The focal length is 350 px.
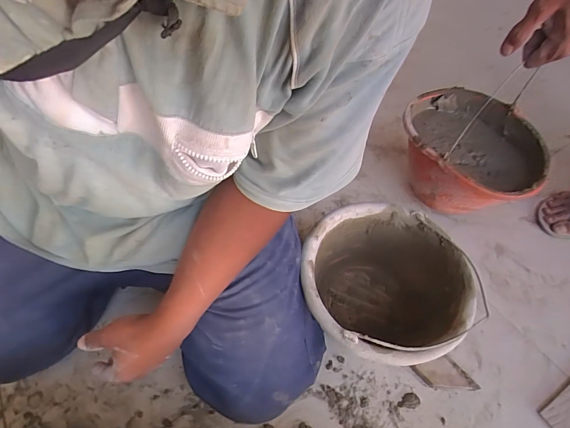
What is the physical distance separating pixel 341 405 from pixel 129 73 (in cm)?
55.1

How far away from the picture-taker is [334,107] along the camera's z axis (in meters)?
0.293

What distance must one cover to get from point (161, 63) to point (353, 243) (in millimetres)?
470

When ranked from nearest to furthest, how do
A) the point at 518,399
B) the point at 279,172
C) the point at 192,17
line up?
the point at 192,17 < the point at 279,172 < the point at 518,399

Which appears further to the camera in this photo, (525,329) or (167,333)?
(525,329)

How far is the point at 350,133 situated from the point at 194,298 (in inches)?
9.84

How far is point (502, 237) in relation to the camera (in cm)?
72.3

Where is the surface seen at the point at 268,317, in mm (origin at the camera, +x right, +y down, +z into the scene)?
(-21, 134, 452)

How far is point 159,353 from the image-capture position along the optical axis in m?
0.430

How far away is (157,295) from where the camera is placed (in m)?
0.672

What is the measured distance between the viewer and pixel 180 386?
1.937ft

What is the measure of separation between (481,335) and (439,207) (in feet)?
0.852

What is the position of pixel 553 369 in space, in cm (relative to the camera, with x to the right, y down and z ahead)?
(44.1, 25.6, 57.5)

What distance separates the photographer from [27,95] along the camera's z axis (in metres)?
0.259

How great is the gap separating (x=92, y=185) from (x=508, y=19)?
113.3cm

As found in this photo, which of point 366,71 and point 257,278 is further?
point 257,278

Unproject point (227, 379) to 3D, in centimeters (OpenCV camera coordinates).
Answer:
(-7.6, 21.9, 46.4)

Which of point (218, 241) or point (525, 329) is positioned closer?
point (218, 241)

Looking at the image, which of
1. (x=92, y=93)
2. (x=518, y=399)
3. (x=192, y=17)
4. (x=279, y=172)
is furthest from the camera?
(x=518, y=399)

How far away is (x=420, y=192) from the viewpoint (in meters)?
0.725

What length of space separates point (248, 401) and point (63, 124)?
39.3cm

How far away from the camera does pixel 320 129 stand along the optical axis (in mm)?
312

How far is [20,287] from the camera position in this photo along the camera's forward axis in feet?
1.578
